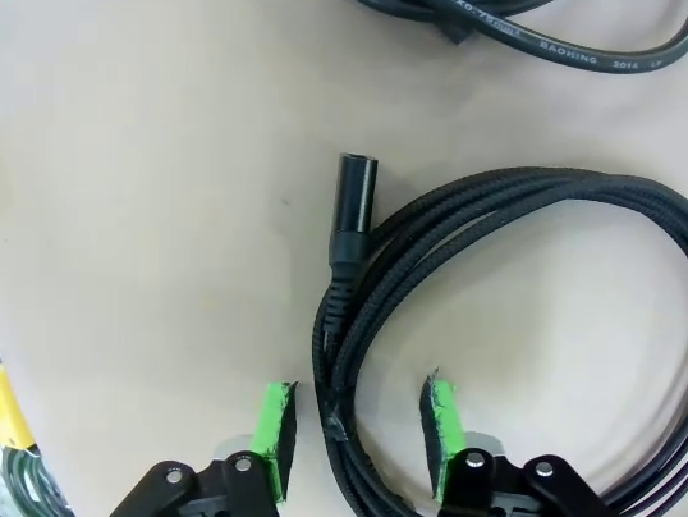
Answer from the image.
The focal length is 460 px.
the spot at x=128, y=508 distance to camera (metres):
0.080
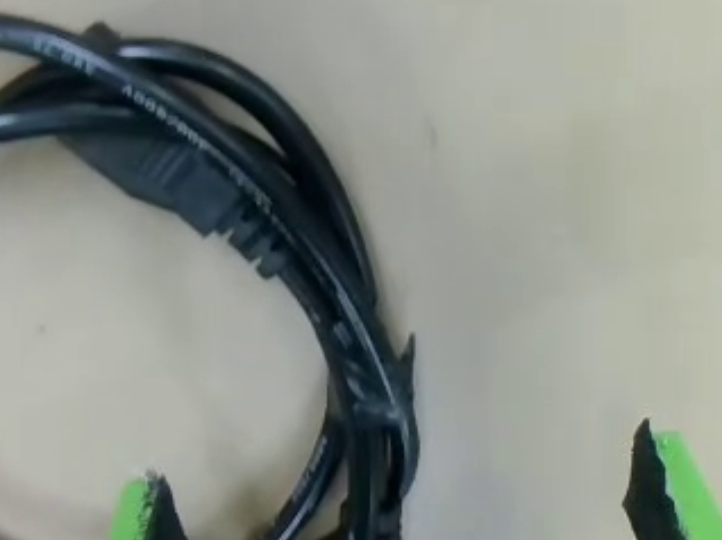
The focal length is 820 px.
the spot at x=155, y=125 distance to camera (metres):
0.149
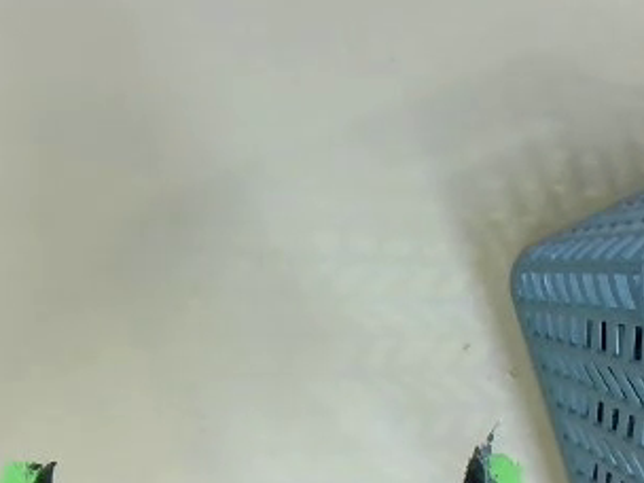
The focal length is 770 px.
the spot at x=215, y=251 distance to camera (metres):
0.315
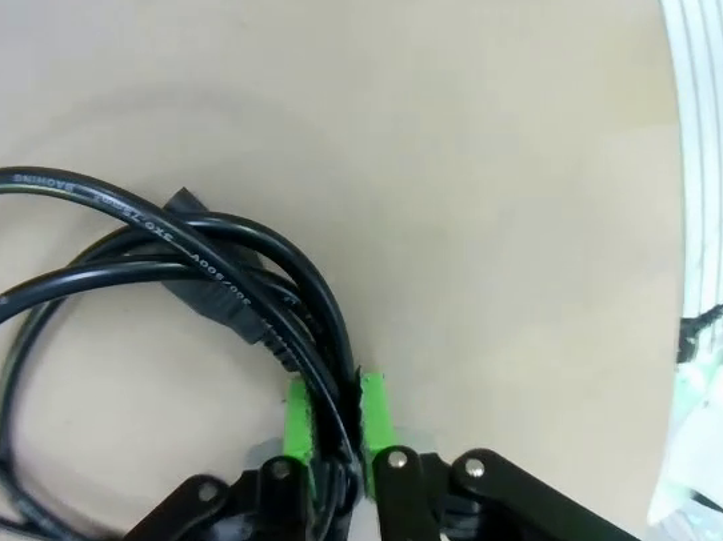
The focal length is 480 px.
the spot at x=358, y=223 distance to camera (metres):
0.145
